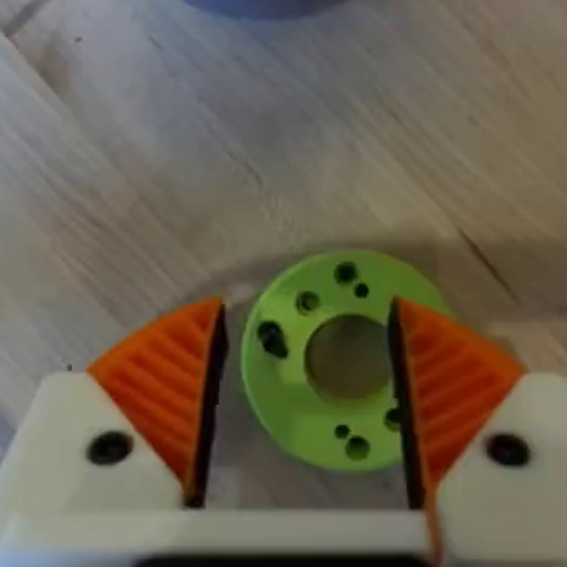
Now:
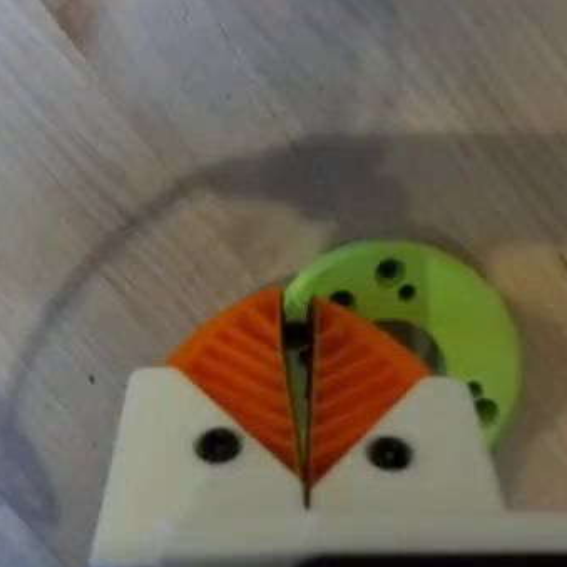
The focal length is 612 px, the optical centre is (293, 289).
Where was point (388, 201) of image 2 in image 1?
[313, 196]
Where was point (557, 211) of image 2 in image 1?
[452, 195]
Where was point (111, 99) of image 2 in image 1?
[82, 130]
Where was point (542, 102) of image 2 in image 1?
[429, 109]
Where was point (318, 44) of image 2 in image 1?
[246, 76]
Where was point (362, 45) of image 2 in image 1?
[281, 75]
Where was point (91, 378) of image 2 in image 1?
[69, 367]
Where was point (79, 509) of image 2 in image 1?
hidden
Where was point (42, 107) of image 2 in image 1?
[27, 140]
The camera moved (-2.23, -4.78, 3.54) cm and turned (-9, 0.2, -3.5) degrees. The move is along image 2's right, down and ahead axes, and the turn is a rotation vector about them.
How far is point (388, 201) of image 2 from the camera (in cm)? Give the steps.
Match in image 1: (313, 196)
Lens distortion: small
With the camera's turn undone = (313, 196) rotated by (9, -0.2, 3.5) degrees = (320, 96)
Shift in y = 96 - 201 = -105 px
Pixels from centre = 96 - 289 = -193 px
Depth = (focal length * move down - pixels from centre * move ahead) / shift = (612 * (-4.78) - (-193) * 3.54) / (-105) = (-2925.36 - (-683.22)) / (-105) = -2242.14 / (-105) = 21.4 cm
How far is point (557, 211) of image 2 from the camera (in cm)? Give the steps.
Match in image 1: (452, 195)
Lens distortion: small
With the camera's turn undone = (452, 195) rotated by (9, -0.2, 3.5) degrees = (464, 104)
Shift in y = 104 - 211 = -107 px
Pixels from centre = 104 - 289 = -185 px
Depth = (focal length * move down - pixels from centre * move ahead) / shift = (612 * (-4.78) - (-185) * 3.54) / (-107) = (-2925.36 - (-654.9)) / (-107) = -2270.46 / (-107) = 21.2 cm
